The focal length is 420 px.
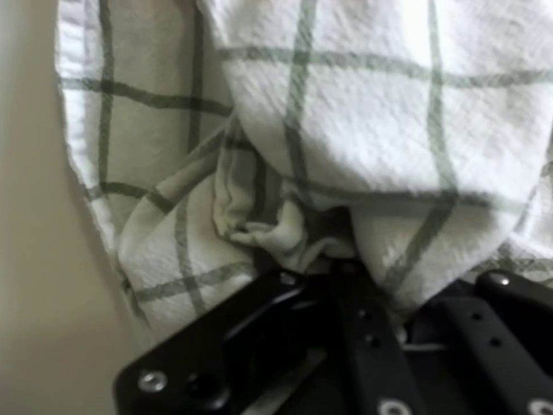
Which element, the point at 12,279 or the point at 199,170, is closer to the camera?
the point at 199,170

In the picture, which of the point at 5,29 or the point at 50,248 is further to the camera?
the point at 50,248

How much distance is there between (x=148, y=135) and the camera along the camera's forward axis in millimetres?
155

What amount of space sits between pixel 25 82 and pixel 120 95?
4.1 cm

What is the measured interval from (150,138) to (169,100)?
0.01 meters

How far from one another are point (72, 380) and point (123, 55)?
0.16m

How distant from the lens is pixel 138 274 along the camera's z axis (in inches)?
5.25

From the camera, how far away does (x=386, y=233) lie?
114 millimetres

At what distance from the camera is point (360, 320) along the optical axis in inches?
3.77

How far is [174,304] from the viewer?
130mm

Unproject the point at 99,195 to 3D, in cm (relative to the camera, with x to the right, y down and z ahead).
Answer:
(-6.3, -0.4, 15.2)

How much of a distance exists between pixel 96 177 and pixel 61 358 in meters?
0.10

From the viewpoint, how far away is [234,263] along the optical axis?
0.429 feet

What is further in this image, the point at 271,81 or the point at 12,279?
the point at 12,279

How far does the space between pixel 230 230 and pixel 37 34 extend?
0.10m

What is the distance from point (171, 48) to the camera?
0.15m

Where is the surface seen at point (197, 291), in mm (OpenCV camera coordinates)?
(-24, 26, 129)

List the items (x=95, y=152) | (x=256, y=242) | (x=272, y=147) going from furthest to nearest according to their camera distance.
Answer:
(x=95, y=152), (x=256, y=242), (x=272, y=147)

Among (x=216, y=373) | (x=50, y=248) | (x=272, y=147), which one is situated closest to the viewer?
(x=216, y=373)

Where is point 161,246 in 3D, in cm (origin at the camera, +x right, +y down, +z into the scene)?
(-3.6, 1.2, 13.3)

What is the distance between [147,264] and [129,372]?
0.162ft

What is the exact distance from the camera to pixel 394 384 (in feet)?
0.24

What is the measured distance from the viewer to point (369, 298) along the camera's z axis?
0.11 m
